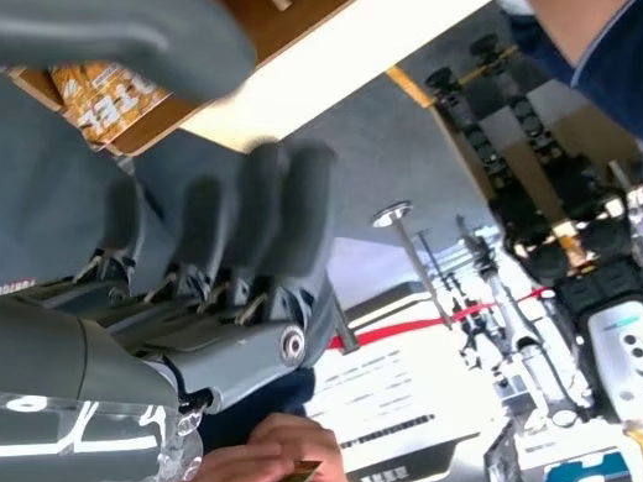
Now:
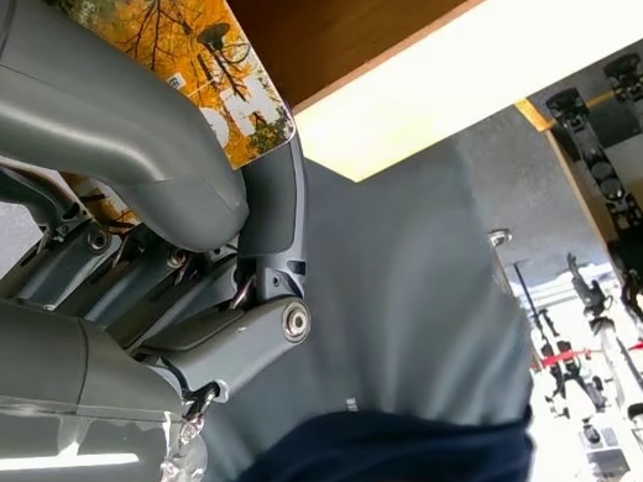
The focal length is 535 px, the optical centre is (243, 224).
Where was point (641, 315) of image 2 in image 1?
[520, 262]
